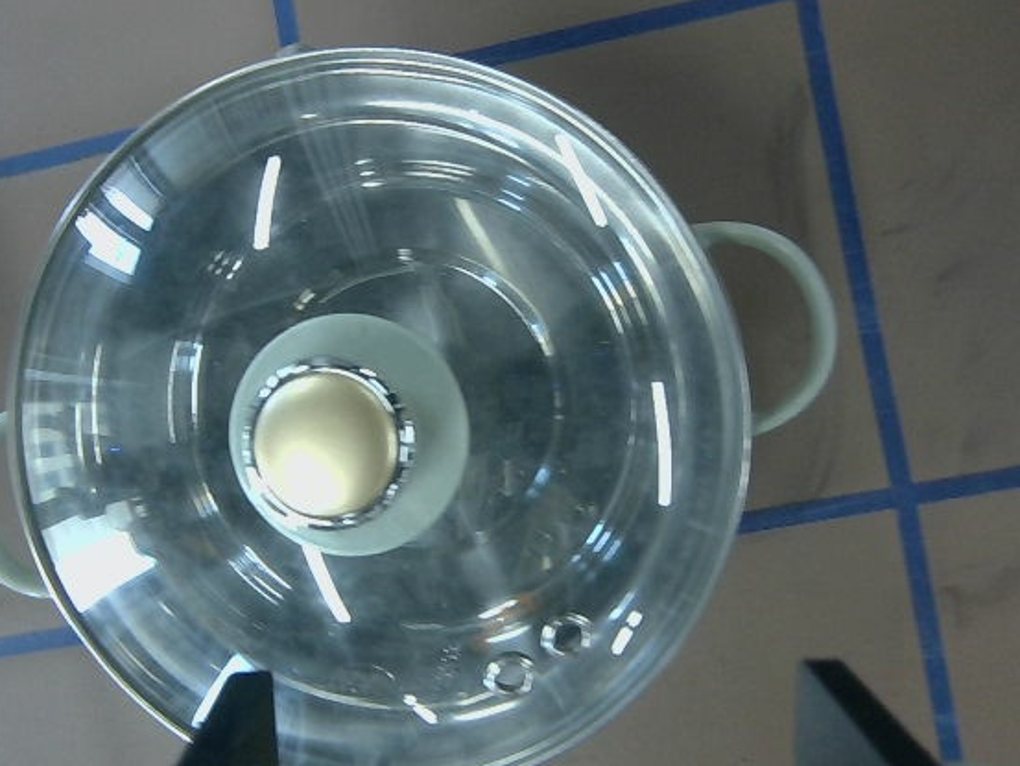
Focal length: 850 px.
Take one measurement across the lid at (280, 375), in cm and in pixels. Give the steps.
Actual size ≈ 24.9 cm
Opposite edges: (44, 269), (716, 571)
Size in pixels = sqrt((716 - 44)^2 + (571 - 269)^2) = 737 px
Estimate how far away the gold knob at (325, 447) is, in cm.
23.7
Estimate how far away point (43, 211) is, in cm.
43.0
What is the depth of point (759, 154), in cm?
39.3
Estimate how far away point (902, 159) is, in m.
0.384
